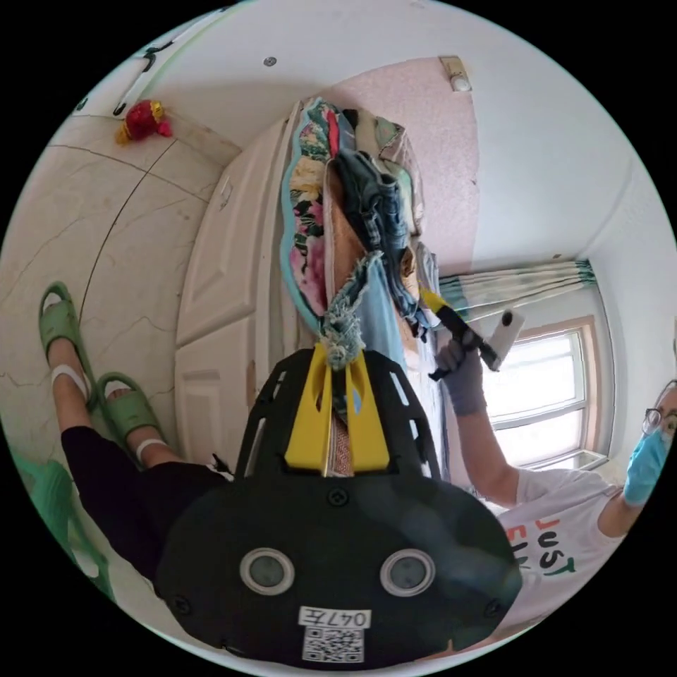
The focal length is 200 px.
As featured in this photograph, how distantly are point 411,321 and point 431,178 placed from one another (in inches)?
54.04

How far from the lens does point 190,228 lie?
0.79 m

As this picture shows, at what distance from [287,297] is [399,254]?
1.353 feet

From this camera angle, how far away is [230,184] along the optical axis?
0.69 meters

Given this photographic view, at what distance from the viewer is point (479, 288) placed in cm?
282.0

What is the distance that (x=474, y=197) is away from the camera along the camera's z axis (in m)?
1.38

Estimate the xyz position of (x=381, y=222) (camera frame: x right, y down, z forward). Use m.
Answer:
(0.112, -0.335, 0.478)

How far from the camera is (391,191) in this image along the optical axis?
0.38 metres

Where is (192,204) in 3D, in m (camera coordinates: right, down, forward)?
(-0.864, -0.811, 0.780)

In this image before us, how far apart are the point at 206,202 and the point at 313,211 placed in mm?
1036

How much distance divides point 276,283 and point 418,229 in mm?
1144

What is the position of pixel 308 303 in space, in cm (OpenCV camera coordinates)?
(-6.1, -7.6, 36.3)

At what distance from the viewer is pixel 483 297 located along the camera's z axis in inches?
110.06

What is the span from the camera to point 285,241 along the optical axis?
378 millimetres

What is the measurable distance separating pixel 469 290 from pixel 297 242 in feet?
11.41

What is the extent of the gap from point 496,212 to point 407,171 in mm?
1742

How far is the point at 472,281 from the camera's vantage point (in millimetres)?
2877

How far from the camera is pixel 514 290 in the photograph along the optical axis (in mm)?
2497
